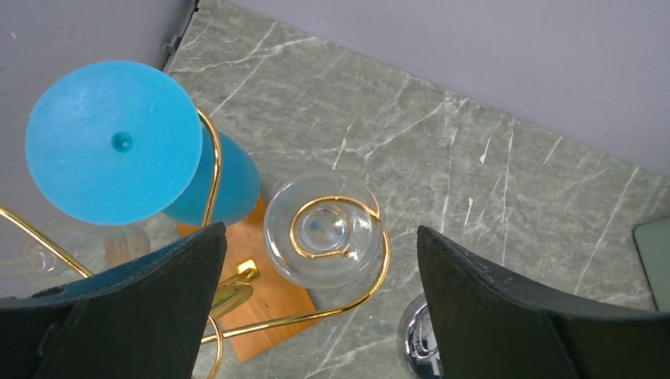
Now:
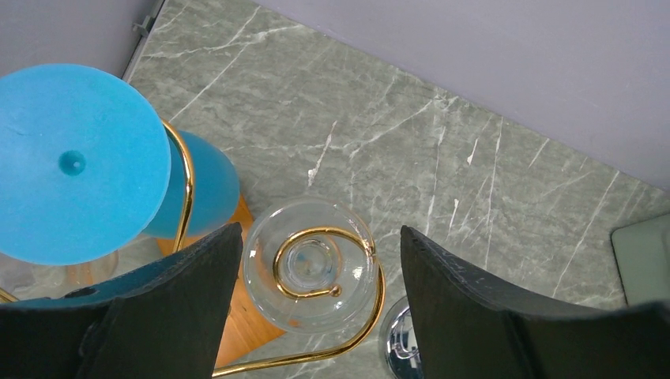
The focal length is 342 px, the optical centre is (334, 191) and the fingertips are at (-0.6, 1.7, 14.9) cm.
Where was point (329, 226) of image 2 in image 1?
[338, 195]
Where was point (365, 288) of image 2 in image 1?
[372, 251]
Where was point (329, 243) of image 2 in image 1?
[339, 212]
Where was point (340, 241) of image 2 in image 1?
[349, 209]
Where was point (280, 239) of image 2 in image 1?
[295, 207]
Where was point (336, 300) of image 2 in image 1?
[347, 259]
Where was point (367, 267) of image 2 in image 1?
[374, 231]
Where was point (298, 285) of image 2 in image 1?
[312, 247]
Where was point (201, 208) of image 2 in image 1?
[224, 197]
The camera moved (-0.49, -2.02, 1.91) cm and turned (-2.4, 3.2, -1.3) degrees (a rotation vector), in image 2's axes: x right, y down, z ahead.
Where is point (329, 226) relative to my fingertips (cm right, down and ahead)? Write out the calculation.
Match in image 1: (338, 195)
Lens distortion: small
Corrected for the turn = (338, 195) rotated by (2.4, -3.2, 1.3) degrees = (319, 181)
Parallax in y = 181 - 226 = -45 px
Pixels from centre = 181 - 191 = -10 px
Depth = (focal length · move down - pixels from centre · move ahead) / parallax = (342 · (-2.02) - (-10) · 1.91) / (-45) = (-690.84 - (-19.1)) / (-45) = -671.74 / (-45) = 14.9 cm
Right of the camera = (x - centre x) · depth / focal length = (329 - 334) · 14.9 / 342 = -0.2 cm
Down from the camera = (y - centre y) · depth / focal length = (226 - 191) · 14.9 / 342 = 1.5 cm
Offset = (right, down, depth) - fingertips = (-0.2, 1.5, 14.9) - (-0.6, 1.7, 14.9) = (0.4, -0.2, 0.0) cm
Is that point where the fingertips would close? yes
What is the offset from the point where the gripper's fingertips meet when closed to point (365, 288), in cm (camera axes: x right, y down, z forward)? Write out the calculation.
Match in image 1: (372, 251)
Lens distortion: small
Corrected for the turn = (372, 251) rotated by (2.4, -3.2, 1.3) degrees = (351, 237)
Parallax in y = 237 - 288 = -51 px
Pixels from centre = 237 - 191 = 46 px
Depth = (focal length · move down - pixels from centre · move ahead) / parallax = (342 · (-2.02) - 46 · 1.91) / (-51) = (-690.84 - 87.86) / (-51) = -778.7 / (-51) = 15.3 cm
Right of the camera = (x - centre x) · depth / focal length = (365 - 334) · 15.3 / 342 = 1.4 cm
Down from the camera = (y - centre y) · depth / focal length = (288 - 191) · 15.3 / 342 = 4.3 cm
Offset = (right, down, depth) - fingertips = (1.4, 4.3, 15.3) - (-0.6, 1.7, 14.9) = (2.0, 2.6, 0.4) cm
Is that point where the fingertips would close? no
